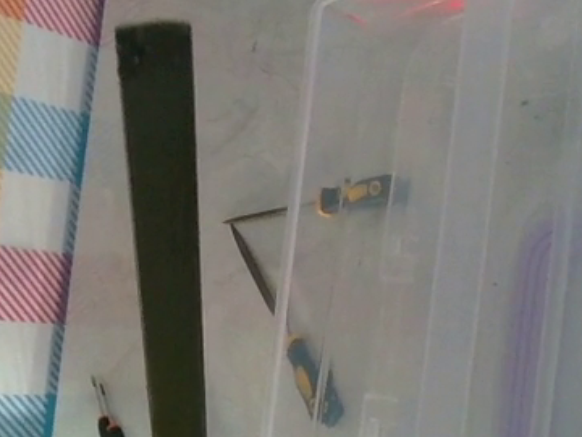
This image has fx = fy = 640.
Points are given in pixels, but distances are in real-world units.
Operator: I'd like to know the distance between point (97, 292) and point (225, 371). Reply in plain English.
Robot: 247 mm or so.
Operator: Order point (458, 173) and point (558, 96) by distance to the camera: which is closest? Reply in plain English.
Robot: point (458, 173)
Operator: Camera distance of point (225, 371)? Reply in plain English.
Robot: It's roughly 448 mm from the lens.
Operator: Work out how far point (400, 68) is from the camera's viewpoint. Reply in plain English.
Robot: Approximately 368 mm.
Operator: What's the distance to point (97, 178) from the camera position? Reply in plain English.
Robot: The depth is 682 mm.
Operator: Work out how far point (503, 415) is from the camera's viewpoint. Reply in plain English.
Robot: 285 mm from the camera.
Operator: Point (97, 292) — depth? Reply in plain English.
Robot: Maybe 639 mm.
